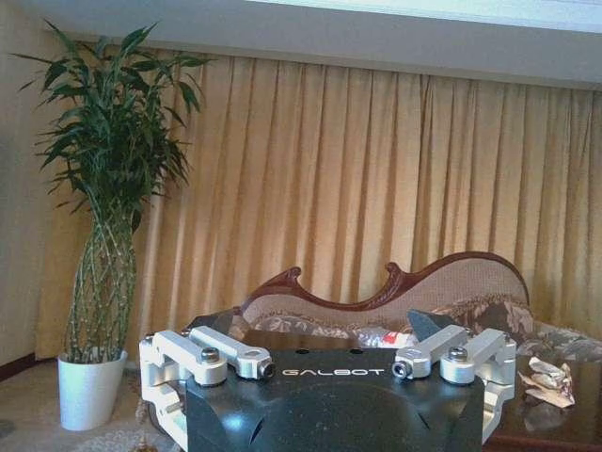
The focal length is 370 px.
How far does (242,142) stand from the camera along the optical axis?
2.691m

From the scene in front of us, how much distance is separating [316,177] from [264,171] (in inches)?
14.84

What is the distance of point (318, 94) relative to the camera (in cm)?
270.7

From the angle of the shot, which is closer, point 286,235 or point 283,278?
point 283,278

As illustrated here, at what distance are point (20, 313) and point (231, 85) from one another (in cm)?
213.6

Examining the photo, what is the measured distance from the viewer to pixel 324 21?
2048mm

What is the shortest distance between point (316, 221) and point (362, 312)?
815 millimetres

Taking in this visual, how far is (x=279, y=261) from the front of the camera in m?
2.649

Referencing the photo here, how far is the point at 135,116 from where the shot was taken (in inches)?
77.76

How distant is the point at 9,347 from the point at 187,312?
44.44 inches

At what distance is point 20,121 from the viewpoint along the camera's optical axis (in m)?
2.307

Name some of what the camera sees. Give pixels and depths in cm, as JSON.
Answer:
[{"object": "scraps", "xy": [546, 381], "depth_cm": 69.3}, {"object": "potted plant", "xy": [104, 236], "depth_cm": 196.3}, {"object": "bottle", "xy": [395, 337], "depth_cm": 82.3}]

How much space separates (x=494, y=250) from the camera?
2680mm

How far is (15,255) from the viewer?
7.771ft

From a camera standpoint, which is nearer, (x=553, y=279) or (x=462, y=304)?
(x=462, y=304)

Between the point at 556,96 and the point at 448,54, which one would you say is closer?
the point at 448,54

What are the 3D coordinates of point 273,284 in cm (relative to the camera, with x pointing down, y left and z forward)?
(30.7, 16.6, 211.3)

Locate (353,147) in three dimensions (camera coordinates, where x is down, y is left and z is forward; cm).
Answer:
(-60.7, -36.9, 269.3)
